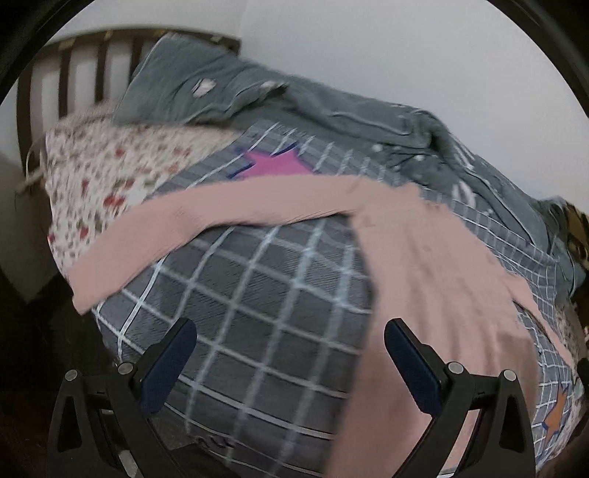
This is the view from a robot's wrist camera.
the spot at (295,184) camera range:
299 mm
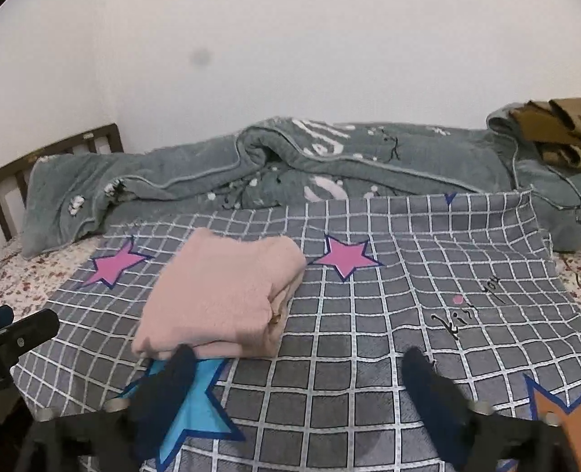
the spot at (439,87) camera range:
728 mm
